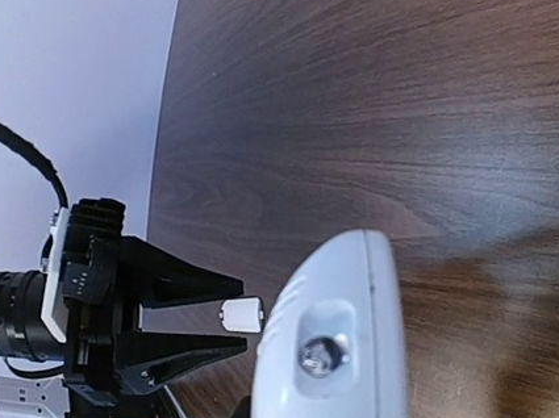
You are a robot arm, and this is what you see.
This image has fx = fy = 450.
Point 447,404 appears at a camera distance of 17.8 centimetres.
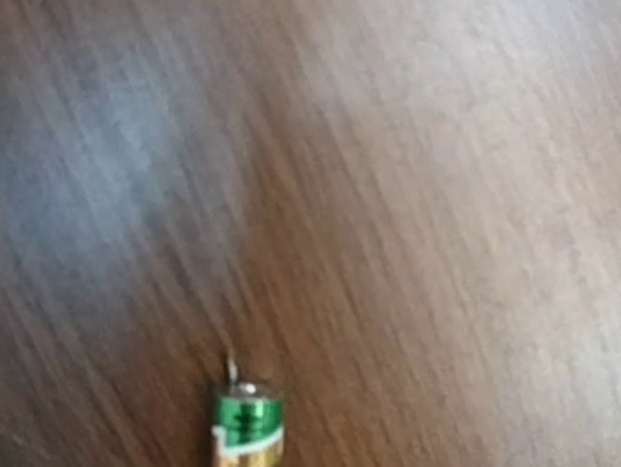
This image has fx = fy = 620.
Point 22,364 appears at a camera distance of 8.9 centimetres.
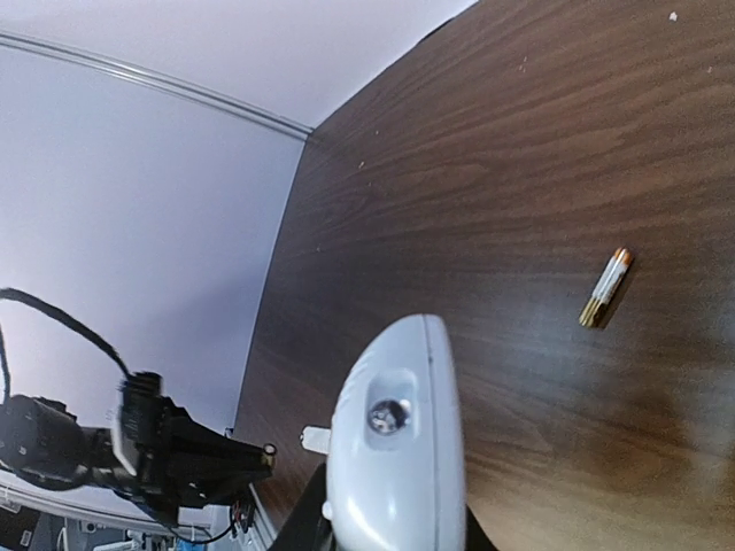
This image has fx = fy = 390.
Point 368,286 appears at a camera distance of 40.8 centimetres.
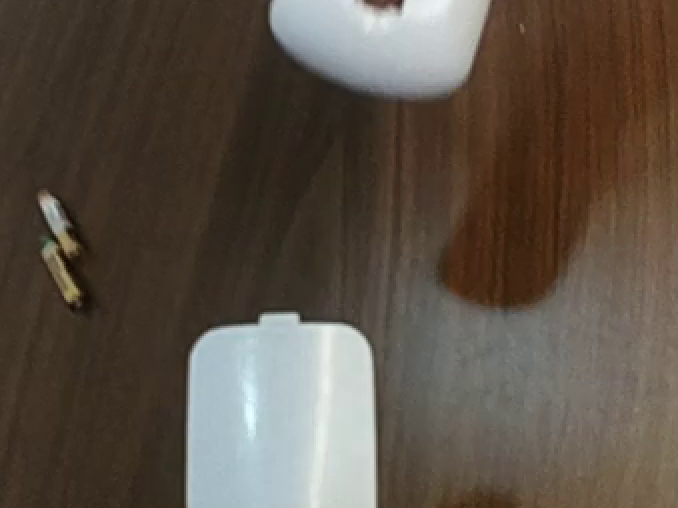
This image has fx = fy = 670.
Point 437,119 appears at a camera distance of 26.8 centimetres.
